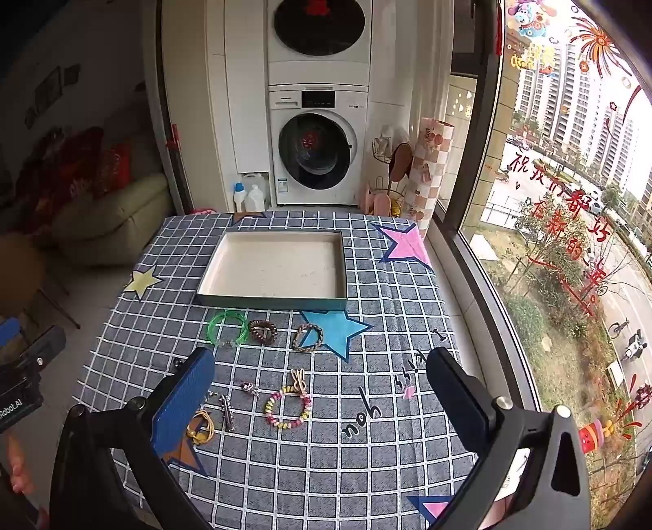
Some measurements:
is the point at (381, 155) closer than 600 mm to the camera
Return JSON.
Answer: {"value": false}
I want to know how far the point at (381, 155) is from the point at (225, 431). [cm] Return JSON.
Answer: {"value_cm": 151.6}
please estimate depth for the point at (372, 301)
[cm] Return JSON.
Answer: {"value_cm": 48.1}
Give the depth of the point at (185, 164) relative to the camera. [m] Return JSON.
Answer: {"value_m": 1.159}
